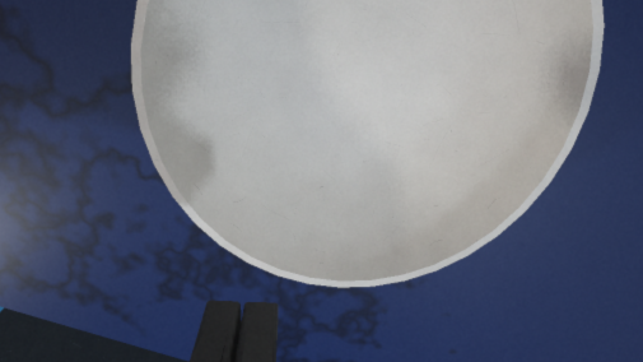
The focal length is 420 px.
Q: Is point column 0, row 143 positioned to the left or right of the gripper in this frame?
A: Left
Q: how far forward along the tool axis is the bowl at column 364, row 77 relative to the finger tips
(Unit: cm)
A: 9.0 centimeters
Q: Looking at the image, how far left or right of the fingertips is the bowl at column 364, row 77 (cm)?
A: Right 4.2 centimeters
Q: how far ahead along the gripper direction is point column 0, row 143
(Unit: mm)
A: 94 millimeters
